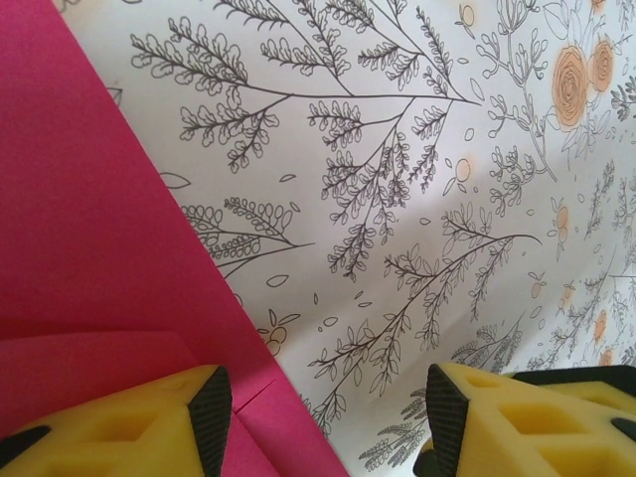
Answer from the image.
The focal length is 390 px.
Does the sheet at <400, 174> lie on the left-hand or right-hand side of the gripper?
Answer: Right.
Forward distance along the tool axis, fingertips to the sheet at <400, 174>? [centimetres] Round it. Say it as you would aloud.
Answer: Five centimetres.
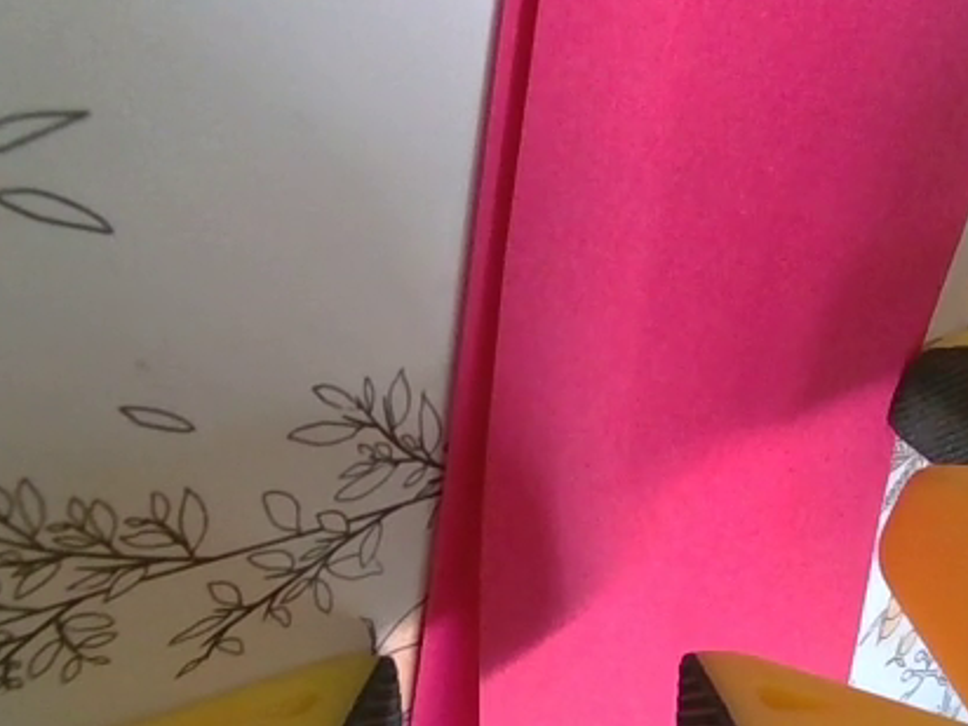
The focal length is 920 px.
Does the paper at <125, 62> lie on the left-hand or right-hand side of the gripper?
Answer: Left.
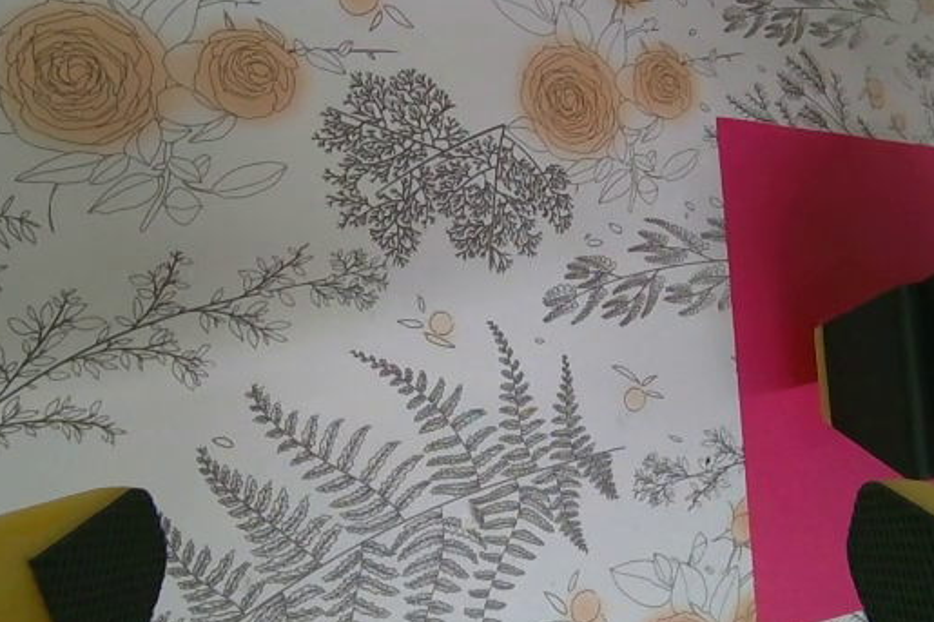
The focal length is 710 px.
Does the paper at <836, 218> lie on the left-hand or right-hand side of the gripper?
Answer: Right.
